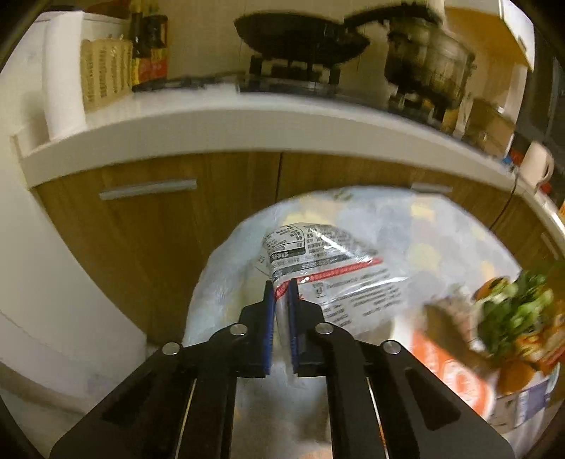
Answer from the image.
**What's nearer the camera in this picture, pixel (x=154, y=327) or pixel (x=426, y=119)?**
pixel (x=426, y=119)

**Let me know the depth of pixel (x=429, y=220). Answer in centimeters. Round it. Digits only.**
27

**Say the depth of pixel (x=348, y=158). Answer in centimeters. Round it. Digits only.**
28

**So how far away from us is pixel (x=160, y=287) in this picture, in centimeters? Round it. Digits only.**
39

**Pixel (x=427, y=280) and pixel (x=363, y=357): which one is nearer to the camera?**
pixel (x=363, y=357)

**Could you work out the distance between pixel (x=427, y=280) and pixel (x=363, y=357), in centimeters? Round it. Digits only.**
19

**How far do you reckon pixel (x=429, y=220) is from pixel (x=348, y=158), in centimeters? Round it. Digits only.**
15

